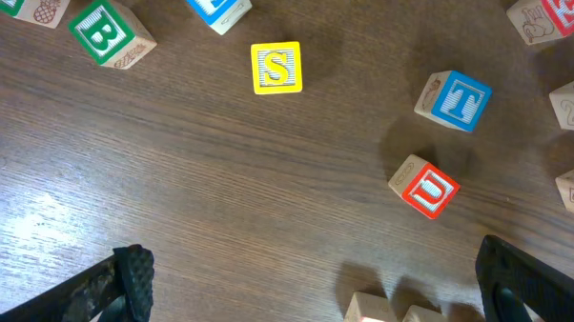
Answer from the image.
Sweeping your eyes across the image from right to left, which do you reach first, the block near (109, 30) or the cube near (452, 103)?
The cube.

Is pulling the cube near (452, 103) to the left in the photo a way to move it away from the block near (109, 30)?
No.

